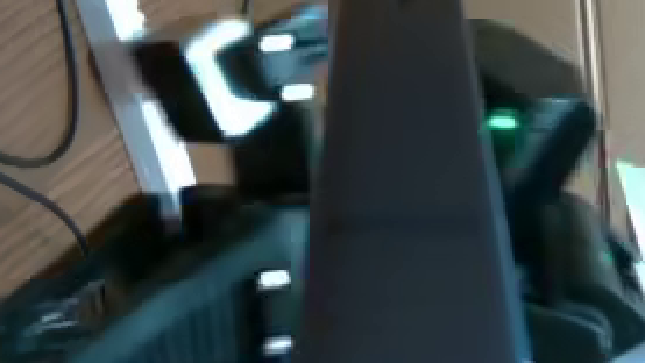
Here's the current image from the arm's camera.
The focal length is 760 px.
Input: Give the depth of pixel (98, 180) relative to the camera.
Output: 0.565 m.
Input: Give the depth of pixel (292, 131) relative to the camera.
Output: 0.272 m.
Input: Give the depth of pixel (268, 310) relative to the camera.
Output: 0.238 m.
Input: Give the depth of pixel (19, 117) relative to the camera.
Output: 0.482 m.
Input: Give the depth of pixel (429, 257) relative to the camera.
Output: 0.060 m.
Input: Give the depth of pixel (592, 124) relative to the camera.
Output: 0.303 m.
